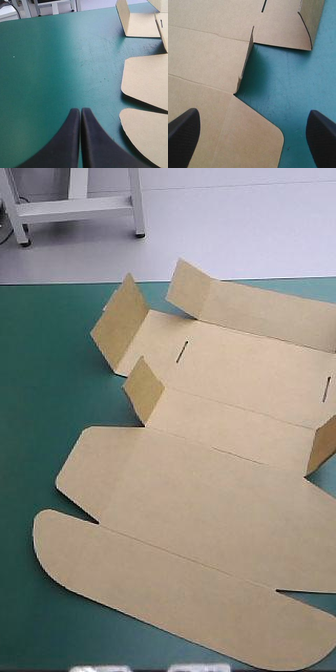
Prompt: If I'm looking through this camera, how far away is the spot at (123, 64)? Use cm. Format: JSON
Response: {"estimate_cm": 42.6}

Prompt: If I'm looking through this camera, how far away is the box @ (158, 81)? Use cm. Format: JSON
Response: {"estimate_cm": 37.2}

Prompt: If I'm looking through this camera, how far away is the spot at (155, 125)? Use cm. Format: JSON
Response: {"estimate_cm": 29.8}

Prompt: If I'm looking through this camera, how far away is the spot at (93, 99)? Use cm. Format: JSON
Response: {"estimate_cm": 35.2}

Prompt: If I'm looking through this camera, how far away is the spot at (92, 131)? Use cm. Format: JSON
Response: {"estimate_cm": 8.7}

